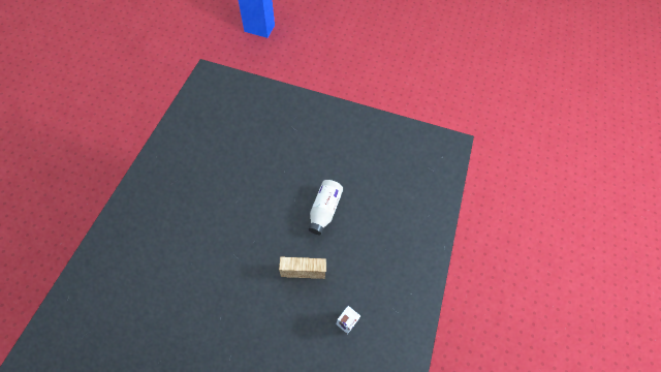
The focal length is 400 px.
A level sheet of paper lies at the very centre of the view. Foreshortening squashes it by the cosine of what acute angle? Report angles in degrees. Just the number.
27
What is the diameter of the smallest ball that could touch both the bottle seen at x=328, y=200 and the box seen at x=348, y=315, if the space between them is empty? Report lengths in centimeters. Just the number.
16.4
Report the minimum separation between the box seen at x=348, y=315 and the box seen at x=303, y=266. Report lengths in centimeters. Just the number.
7.8
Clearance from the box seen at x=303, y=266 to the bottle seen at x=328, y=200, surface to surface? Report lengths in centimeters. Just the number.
6.4
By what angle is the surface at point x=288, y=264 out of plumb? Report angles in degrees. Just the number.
89
